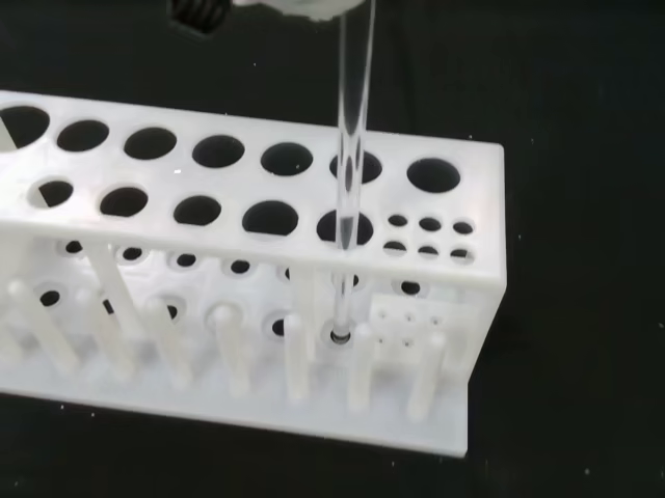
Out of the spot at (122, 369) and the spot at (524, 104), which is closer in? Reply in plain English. I'd say the spot at (122, 369).
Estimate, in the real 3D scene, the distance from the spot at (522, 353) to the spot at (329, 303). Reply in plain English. Approximately 95 millimetres.
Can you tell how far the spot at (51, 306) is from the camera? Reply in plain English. Roughly 312 millimetres.
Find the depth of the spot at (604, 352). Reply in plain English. Somewhere near 307 millimetres.
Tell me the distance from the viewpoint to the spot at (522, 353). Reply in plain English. Its depth is about 305 millimetres.
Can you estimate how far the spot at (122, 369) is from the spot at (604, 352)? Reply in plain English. Estimated: 224 millimetres.
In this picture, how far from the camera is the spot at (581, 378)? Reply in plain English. 298 millimetres, roughly.
